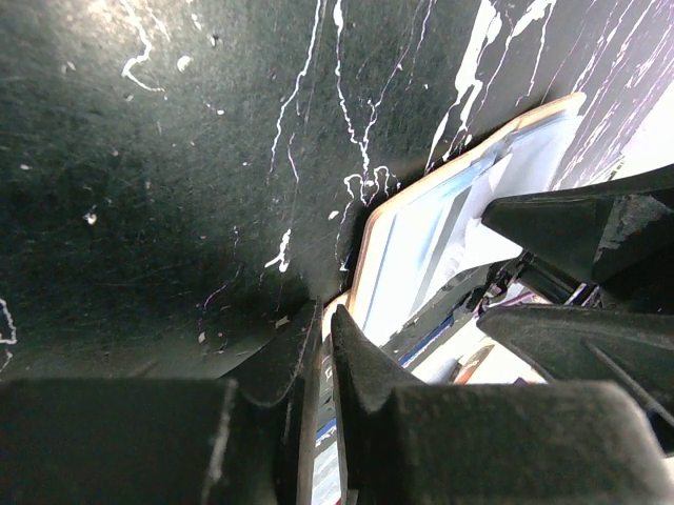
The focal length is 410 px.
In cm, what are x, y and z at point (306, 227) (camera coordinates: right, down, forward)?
(-0.6, -0.8, 11.6)

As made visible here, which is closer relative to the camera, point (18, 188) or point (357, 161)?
point (18, 188)

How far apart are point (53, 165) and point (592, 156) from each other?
1.515ft

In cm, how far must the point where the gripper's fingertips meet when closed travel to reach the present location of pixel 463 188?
7.9

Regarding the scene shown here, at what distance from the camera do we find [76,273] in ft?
0.235

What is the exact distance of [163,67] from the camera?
6.1 cm

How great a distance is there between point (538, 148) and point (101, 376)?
214 millimetres

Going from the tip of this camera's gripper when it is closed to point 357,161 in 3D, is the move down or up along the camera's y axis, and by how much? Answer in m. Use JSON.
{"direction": "up", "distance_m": 0.045}

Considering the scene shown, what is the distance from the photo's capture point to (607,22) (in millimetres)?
191

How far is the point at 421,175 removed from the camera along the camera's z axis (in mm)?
148

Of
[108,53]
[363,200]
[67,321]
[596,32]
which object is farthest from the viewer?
[596,32]

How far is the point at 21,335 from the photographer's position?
0.071 m

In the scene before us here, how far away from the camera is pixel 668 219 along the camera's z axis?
18.3cm

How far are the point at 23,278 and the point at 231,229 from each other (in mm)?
40

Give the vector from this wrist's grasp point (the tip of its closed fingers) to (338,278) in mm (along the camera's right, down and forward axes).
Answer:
(5, -10, 2)

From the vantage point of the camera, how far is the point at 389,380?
0.256ft

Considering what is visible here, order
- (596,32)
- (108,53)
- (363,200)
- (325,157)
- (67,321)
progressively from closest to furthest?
1. (108,53)
2. (67,321)
3. (325,157)
4. (363,200)
5. (596,32)

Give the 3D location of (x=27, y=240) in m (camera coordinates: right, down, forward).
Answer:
(-0.046, -0.002, 0.062)

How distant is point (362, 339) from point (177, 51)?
2.91 inches

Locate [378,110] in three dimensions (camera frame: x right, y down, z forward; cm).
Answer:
(1.3, -3.7, 10.6)

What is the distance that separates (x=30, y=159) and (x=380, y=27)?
71 mm

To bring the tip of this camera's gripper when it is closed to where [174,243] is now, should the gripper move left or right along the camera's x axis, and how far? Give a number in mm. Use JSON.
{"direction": "left", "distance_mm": 30}

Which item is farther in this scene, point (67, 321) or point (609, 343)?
point (609, 343)

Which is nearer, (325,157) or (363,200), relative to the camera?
(325,157)

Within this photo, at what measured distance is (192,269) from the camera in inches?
3.64

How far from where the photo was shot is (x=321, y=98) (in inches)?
3.49

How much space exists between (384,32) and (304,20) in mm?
24
